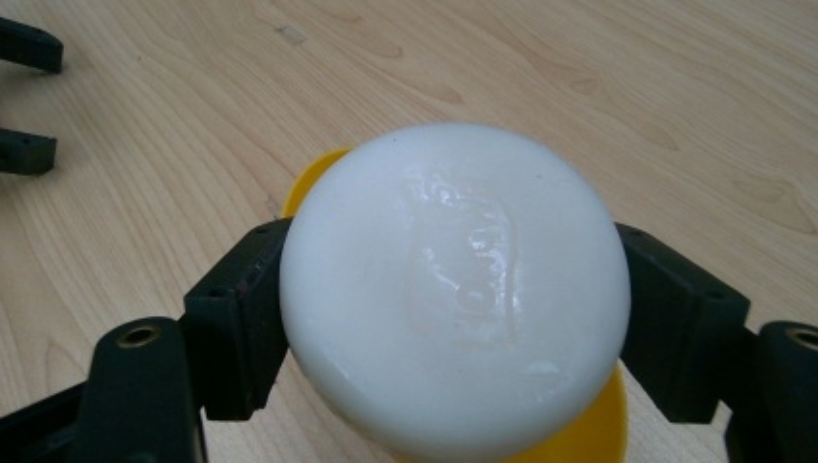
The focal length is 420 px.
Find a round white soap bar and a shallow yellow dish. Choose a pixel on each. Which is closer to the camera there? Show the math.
Round white soap bar: at (456, 290), depth ≈ 7.1 cm
Shallow yellow dish: at (591, 440), depth ≈ 11.1 cm
Compare the depths: 7.1 < 11.1
Closer: round white soap bar
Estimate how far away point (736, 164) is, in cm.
20.4
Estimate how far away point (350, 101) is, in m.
0.232
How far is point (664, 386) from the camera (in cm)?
7.5
